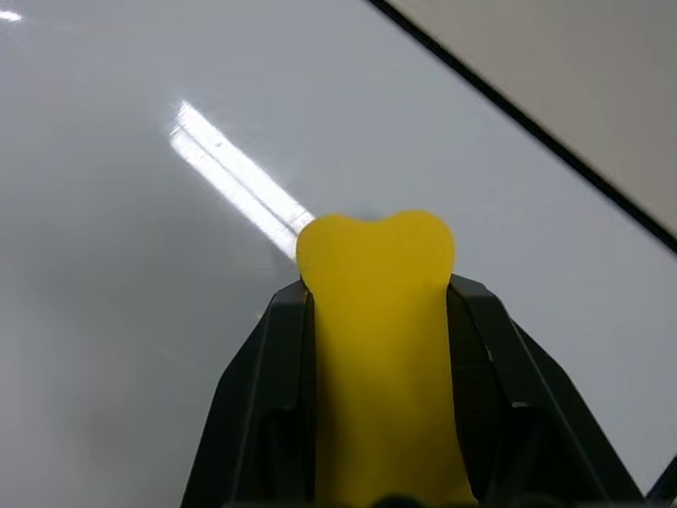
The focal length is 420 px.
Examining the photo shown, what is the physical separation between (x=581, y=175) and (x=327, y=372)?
96 mm

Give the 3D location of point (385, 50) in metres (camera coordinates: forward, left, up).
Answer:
(0.127, -0.016, 0.062)

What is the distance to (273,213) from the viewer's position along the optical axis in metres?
0.121

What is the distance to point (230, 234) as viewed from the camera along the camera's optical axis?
120 mm

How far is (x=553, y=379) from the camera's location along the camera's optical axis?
0.065 m

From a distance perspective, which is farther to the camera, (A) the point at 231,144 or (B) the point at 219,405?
(A) the point at 231,144

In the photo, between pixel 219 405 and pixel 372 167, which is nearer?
pixel 219 405

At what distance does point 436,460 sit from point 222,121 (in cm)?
10.5

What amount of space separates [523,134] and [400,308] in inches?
2.92

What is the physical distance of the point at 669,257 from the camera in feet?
0.392

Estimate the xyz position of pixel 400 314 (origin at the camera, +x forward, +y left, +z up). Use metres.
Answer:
(0.084, -0.014, -0.012)

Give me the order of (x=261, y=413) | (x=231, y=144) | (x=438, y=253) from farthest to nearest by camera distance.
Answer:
(x=231, y=144) → (x=438, y=253) → (x=261, y=413)

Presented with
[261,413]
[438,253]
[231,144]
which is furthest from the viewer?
[231,144]

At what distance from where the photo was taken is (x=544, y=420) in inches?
2.39

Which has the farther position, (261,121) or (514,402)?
(261,121)

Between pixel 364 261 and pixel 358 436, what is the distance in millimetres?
34

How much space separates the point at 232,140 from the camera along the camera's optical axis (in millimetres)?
123

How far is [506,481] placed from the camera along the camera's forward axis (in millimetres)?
65

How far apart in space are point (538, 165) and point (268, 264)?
0.276 ft

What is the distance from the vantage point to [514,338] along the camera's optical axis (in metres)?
0.069

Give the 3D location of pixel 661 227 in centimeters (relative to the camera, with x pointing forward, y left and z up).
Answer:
(12.0, -9.5, 0.8)

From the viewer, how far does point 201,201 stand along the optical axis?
0.120 meters
